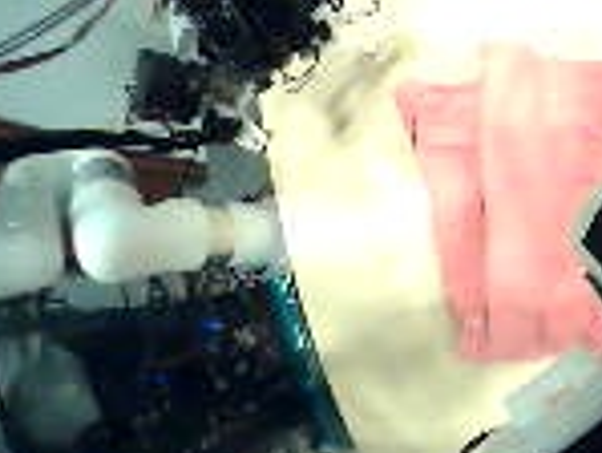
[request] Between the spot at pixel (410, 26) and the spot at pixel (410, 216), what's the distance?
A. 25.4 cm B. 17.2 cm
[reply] A. 25.4 cm
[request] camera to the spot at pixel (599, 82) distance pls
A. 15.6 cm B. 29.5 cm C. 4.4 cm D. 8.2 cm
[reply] A. 15.6 cm
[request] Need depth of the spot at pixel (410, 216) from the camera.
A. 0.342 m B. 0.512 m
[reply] A. 0.342 m
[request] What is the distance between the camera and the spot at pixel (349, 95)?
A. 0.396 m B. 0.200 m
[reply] A. 0.396 m
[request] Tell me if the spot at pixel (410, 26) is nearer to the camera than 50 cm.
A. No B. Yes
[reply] B. Yes
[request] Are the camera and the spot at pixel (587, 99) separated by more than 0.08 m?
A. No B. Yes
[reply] B. Yes
